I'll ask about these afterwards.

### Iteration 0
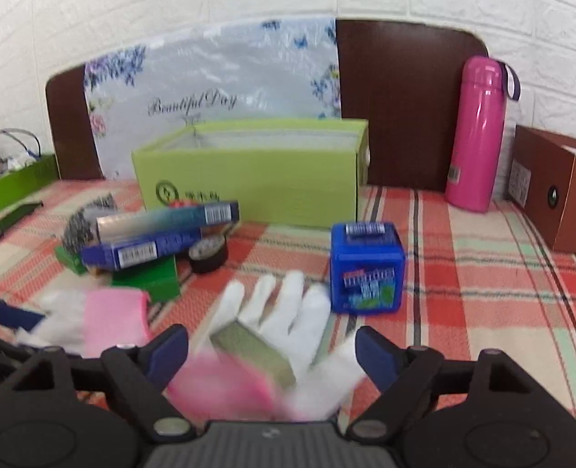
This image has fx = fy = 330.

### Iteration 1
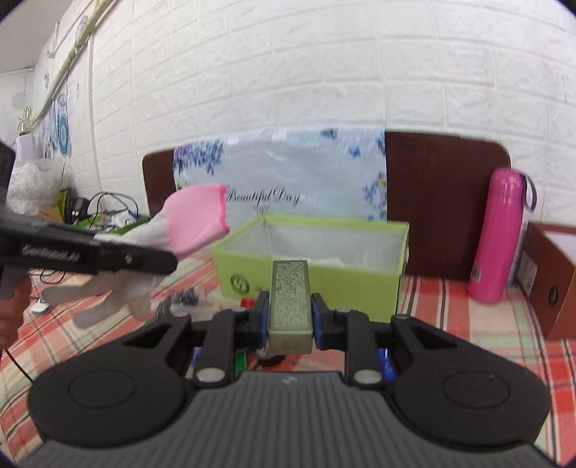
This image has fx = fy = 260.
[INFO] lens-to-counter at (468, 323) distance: 29.2 centimeters
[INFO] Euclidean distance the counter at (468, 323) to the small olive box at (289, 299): 31.4 centimeters

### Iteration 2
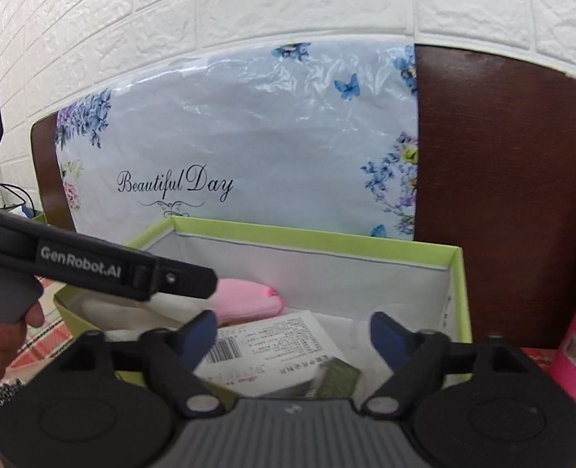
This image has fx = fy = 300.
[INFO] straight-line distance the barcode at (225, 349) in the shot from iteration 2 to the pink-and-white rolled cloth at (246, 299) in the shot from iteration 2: 6.7 centimeters
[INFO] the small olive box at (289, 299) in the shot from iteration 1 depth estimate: 11.9 centimeters
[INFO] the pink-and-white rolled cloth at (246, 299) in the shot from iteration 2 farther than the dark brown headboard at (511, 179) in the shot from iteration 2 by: 8.7 centimeters
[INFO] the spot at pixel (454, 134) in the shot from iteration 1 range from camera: 34.6 centimeters
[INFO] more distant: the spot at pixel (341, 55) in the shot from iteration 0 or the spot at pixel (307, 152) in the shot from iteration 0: the spot at pixel (341, 55) in the shot from iteration 0
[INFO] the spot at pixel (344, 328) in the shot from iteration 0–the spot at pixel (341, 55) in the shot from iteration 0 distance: 36.7 centimeters
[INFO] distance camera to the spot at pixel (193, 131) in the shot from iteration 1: 58.0 centimeters
